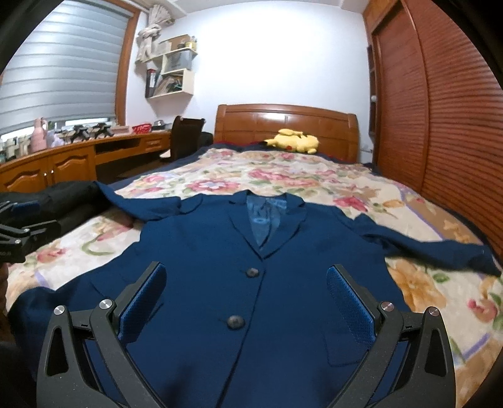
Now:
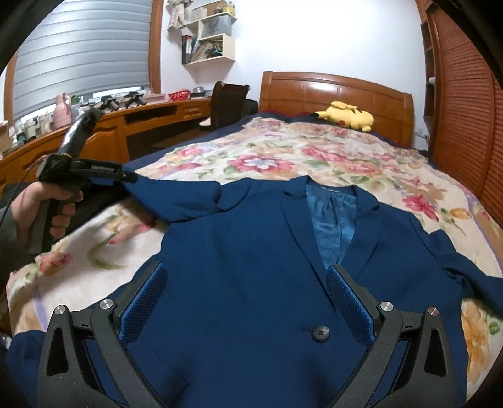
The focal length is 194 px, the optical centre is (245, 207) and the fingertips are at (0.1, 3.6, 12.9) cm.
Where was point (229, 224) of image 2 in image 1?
[189, 221]
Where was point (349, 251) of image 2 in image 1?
[276, 232]
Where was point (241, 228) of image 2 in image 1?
[197, 222]
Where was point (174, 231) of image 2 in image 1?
[150, 226]
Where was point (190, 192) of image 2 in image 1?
[158, 203]
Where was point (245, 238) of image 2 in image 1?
[200, 228]
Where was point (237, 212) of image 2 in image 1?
[194, 214]
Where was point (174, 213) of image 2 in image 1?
[148, 214]
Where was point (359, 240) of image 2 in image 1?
[285, 225]
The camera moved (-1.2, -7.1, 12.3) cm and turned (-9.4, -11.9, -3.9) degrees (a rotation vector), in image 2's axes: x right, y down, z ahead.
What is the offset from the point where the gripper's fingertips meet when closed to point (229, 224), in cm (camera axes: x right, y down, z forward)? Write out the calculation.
Same point in image 1: (189, 221)
Lens distortion: small
Without the rotation = (189, 221) rotated by (9.4, 11.9, 3.9) degrees = (231, 187)
Parallax in y = 187 − 224 = -37 px
Pixels from centre = 187 − 207 = -20 px
Depth = (focal length × move down − pixels from centre × move ahead) ÷ parallax = (194 × (-7.1) − (-20) × 12.3) ÷ (-37) = (-1377.4 − (-246)) ÷ (-37) = -1131.4 ÷ (-37) = 30.6 cm
Right of the camera = (x − centre x) × depth ÷ focal length = (229 − 245) × 30.6 ÷ 194 = -2.5 cm
Down from the camera = (y − centre y) × depth ÷ focal length = (224 − 207) × 30.6 ÷ 194 = 2.7 cm
From the fingertips = (right, down, depth) − fingertips = (-2.5, 2.7, 30.6) − (0.1, 3.6, 12.9) = (-2.6, -0.9, 17.7) cm
Between the fingers? no
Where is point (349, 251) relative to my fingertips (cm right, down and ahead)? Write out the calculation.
Same point in image 1: (276, 232)
Lens distortion: too large to triangulate
Depth ≈ 25.5 cm
Right of the camera ≈ 15.5 cm
Down from the camera ≈ 6.5 cm
From the fingertips = (right, down, depth) − fingertips = (15.5, 6.5, 25.5) − (0.1, 3.6, 12.9) = (15.4, 2.9, 12.6) cm
Between the fingers? no
